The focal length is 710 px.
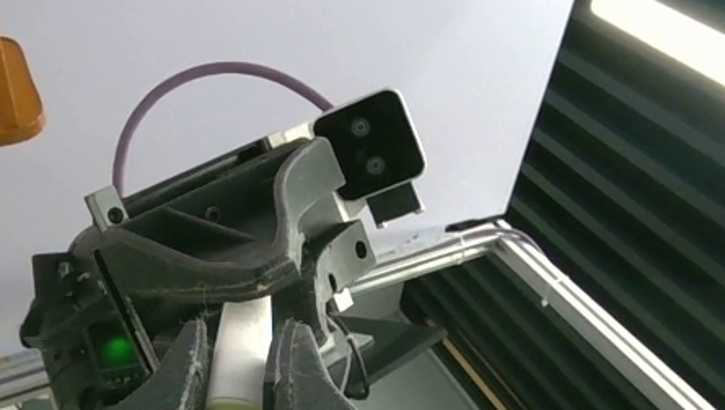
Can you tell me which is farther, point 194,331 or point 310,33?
point 310,33

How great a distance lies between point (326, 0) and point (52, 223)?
0.366m

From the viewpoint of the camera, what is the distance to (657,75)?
3.109 m

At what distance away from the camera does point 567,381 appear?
12.011 feet

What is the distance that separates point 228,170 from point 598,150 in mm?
3477

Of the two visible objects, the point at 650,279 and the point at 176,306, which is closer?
the point at 176,306

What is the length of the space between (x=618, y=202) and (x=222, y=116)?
9.815ft

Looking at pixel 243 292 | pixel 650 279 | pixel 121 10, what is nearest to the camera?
pixel 243 292

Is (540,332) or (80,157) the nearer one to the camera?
(80,157)

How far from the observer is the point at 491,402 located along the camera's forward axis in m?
3.858

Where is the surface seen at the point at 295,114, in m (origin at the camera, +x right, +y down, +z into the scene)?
(-0.077, -0.100, 0.793)

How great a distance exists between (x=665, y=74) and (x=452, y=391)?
1829 millimetres

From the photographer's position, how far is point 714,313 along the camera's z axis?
307.2 cm

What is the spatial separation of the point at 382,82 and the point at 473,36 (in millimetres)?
120

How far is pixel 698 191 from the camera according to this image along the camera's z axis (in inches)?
119.52

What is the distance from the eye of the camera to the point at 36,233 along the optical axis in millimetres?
715

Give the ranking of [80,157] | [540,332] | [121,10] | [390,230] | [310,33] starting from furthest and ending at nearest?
[540,332], [390,230], [310,33], [80,157], [121,10]

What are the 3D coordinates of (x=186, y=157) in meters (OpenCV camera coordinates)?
(-0.192, -0.052, 0.756)

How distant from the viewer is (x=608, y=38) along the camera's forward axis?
3299 mm

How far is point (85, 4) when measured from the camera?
599 millimetres

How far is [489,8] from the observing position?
0.834 m

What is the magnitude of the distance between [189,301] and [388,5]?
24.22 inches

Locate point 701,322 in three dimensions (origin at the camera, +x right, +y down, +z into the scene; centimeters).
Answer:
(141.6, 50.4, 312.7)
